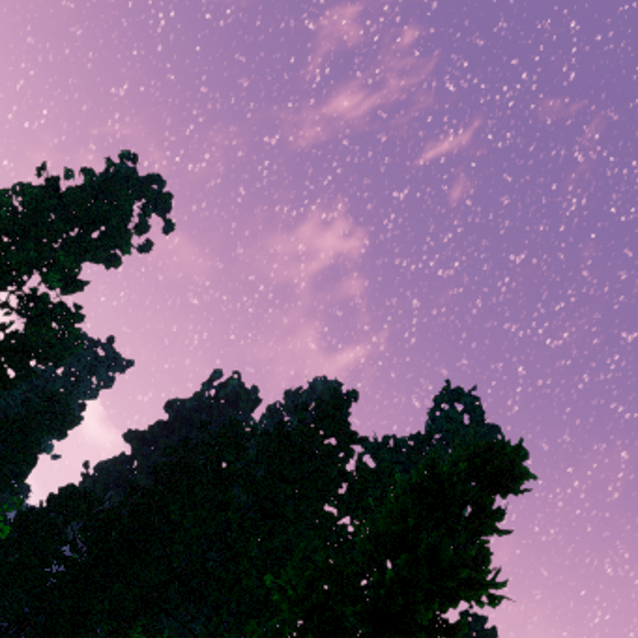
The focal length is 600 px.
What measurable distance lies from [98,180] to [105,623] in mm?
46007

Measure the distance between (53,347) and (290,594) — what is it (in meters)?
59.5

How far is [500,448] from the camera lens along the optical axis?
18.0 m

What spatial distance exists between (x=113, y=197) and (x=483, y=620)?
63.7 m

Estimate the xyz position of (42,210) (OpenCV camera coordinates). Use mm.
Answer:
(-27295, -10310, 66535)

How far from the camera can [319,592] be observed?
1454cm

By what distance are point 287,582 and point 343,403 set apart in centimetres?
4458

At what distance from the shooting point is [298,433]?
5733cm

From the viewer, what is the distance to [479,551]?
14.8 meters

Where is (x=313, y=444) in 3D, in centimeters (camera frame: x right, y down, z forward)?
(-23, 1208, 5575)

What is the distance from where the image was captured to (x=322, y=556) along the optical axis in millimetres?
15313

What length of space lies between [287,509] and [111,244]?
37084mm

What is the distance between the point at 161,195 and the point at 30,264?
1794cm

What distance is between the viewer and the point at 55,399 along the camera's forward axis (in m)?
66.5

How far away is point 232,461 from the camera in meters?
50.4

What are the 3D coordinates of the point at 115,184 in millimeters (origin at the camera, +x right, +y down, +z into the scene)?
(-23566, -15355, 77656)

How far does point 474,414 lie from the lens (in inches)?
2625

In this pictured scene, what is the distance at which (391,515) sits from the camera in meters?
15.8
